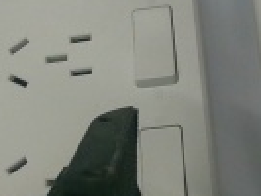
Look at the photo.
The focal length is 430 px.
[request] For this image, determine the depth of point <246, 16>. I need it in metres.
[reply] 0.169 metres
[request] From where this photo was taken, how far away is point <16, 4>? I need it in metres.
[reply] 0.169 metres
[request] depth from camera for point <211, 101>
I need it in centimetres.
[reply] 16.3 centimetres
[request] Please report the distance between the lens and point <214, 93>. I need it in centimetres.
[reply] 16.4 centimetres
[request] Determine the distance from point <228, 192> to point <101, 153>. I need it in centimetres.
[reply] 8.6 centimetres
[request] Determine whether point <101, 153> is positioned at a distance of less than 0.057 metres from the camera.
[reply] No
